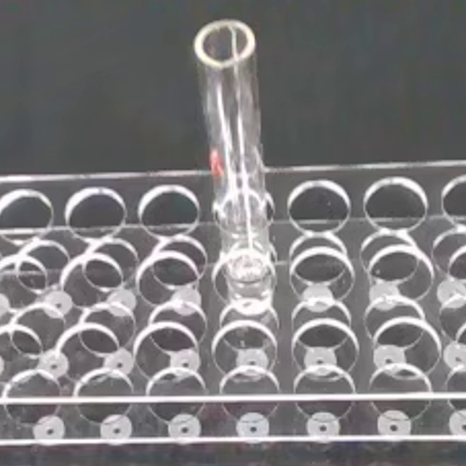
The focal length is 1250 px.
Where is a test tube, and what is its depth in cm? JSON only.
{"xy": [222, 46], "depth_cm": 34.5}
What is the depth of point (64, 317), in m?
0.46
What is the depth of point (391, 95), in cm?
49.8
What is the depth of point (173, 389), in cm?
44.0
